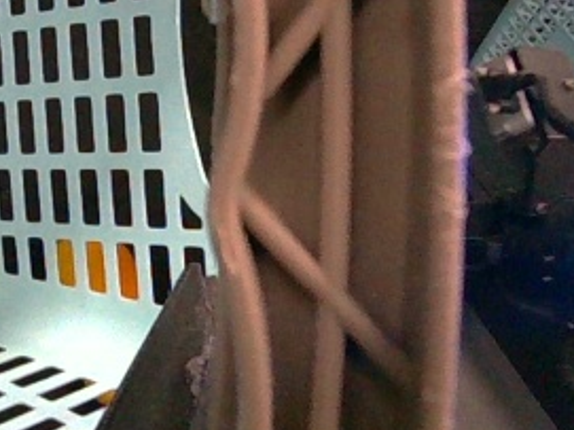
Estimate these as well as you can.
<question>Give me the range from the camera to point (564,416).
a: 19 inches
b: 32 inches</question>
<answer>b: 32 inches</answer>
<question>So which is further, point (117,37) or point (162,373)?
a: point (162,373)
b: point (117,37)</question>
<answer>b: point (117,37)</answer>
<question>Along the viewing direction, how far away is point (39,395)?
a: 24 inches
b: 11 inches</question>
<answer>b: 11 inches</answer>
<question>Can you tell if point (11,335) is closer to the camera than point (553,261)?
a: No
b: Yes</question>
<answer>b: Yes</answer>
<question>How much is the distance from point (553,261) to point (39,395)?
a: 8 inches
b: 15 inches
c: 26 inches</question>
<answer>a: 8 inches</answer>
